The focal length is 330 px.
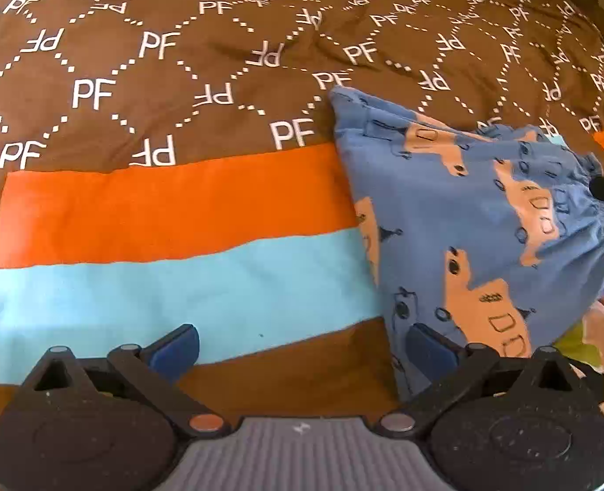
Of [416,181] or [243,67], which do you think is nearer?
[416,181]

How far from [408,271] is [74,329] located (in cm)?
18.0

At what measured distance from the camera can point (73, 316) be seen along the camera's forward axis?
13.2 centimetres

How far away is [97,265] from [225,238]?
0.247 feet

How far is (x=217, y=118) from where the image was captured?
227 mm

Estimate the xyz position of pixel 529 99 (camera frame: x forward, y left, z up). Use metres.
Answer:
(0.290, -0.267, 0.172)

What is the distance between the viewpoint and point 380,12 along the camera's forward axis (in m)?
0.32

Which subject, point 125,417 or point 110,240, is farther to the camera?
point 110,240

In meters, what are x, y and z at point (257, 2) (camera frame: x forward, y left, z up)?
(0.282, 0.049, 0.262)

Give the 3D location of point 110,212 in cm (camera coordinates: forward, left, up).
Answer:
(16.7, 11.2, 1.9)

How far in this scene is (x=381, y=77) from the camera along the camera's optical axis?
27.2cm

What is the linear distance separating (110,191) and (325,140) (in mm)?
155

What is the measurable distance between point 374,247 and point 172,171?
0.14m

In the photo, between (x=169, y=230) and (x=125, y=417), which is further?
(x=169, y=230)

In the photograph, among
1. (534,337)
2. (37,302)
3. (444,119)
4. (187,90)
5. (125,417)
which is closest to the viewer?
(125,417)

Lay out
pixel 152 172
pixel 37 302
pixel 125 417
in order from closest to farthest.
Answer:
pixel 125 417 < pixel 37 302 < pixel 152 172

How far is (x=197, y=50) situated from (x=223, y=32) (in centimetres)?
3.3

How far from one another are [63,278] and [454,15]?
528mm

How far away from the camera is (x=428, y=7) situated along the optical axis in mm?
352

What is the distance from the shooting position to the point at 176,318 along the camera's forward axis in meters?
0.15

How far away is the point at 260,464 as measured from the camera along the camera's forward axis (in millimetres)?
48

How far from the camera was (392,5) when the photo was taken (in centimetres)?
33.9

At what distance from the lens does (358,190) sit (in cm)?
20.7
